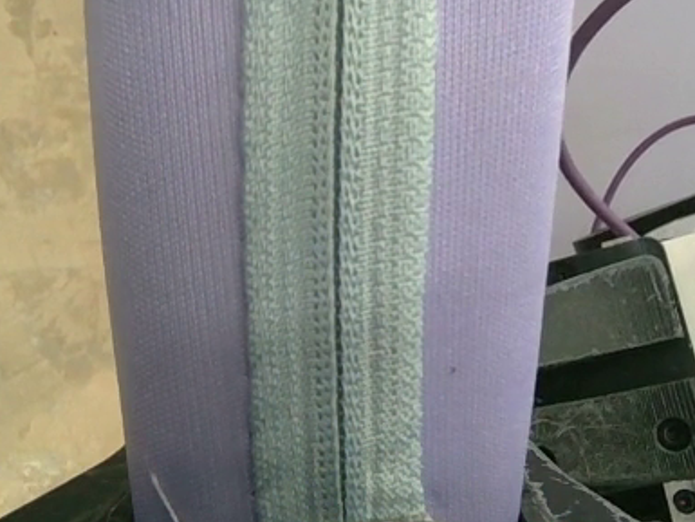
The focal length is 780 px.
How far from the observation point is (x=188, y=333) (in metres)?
0.071

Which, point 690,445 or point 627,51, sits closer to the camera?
point 690,445

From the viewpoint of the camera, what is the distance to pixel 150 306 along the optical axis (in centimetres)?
7.1

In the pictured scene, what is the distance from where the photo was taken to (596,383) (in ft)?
0.593

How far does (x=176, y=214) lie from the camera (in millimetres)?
68

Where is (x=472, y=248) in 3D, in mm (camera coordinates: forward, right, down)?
(71, 11, -1)

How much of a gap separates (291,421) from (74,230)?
64.9 centimetres

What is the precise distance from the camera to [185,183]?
0.067 metres

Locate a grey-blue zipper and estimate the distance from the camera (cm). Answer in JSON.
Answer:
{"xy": [343, 206], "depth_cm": 6.7}

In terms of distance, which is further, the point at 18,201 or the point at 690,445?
the point at 18,201

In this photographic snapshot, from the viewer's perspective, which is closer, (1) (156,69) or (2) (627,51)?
(1) (156,69)

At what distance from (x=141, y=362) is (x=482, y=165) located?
36 millimetres

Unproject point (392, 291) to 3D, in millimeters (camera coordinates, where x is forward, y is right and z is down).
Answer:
(69, 4, 3)

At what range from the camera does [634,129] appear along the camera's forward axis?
2.711ft

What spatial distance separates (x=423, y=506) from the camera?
7.5 centimetres

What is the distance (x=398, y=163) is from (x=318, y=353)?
18 mm

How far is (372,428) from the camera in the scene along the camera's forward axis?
0.072m

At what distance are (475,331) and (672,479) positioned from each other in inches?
5.05
